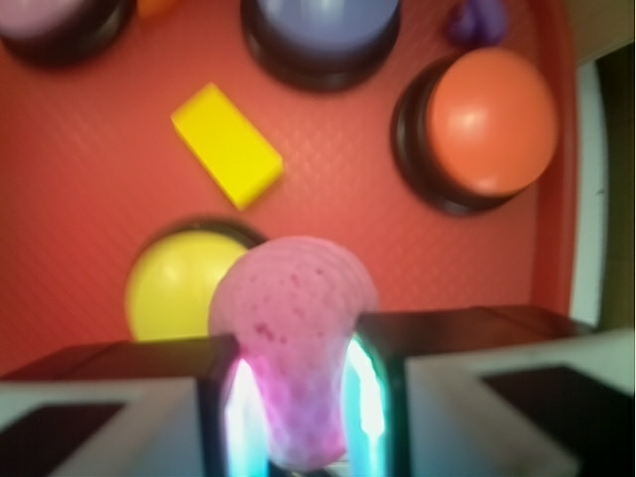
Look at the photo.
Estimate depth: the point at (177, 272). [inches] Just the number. 6.3
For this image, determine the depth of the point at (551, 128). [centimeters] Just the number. 16.2
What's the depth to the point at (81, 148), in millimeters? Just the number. 180
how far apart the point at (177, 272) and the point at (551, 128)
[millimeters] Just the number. 207
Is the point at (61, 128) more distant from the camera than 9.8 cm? Yes.
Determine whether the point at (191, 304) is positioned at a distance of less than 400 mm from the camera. Yes.
